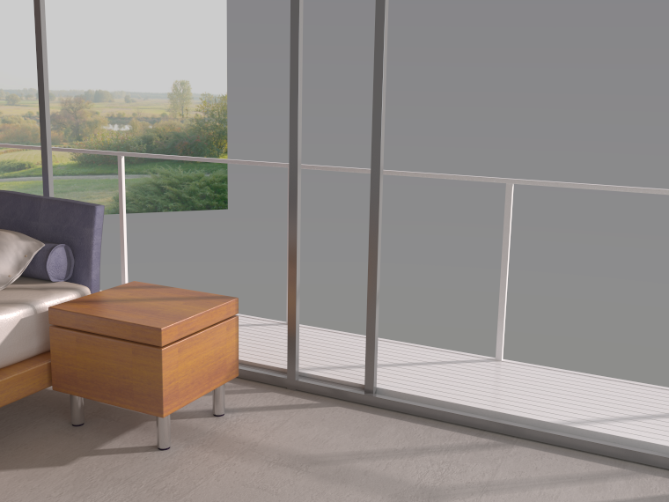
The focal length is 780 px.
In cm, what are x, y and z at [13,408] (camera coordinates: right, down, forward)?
(-154, 75, 376)

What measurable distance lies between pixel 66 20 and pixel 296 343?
68.6ft

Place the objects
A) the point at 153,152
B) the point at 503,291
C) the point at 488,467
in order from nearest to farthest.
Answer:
the point at 488,467 → the point at 503,291 → the point at 153,152

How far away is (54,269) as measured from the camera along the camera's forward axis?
383 centimetres

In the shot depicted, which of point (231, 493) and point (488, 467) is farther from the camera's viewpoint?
point (488, 467)

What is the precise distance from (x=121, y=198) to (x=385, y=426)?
269 cm

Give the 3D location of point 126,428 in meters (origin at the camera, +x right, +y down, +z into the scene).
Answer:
(-0.95, 0.81, 3.56)

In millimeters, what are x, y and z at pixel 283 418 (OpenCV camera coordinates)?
(-243, 791, 3698)

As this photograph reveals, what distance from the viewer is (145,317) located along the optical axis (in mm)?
3315

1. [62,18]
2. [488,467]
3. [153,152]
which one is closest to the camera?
[488,467]

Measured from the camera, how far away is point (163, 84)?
23.6 metres

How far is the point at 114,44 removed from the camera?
22.9m

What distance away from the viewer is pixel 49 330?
346 cm

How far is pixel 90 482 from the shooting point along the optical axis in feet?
10.1

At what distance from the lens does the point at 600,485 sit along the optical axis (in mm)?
3127

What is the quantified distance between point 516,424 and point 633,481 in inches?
22.1

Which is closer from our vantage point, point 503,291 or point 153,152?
point 503,291

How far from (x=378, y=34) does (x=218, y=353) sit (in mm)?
1622

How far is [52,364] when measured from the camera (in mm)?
3490

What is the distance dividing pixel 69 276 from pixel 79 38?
20.4m

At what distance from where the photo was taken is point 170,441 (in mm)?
3368

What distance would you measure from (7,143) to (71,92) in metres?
2.32
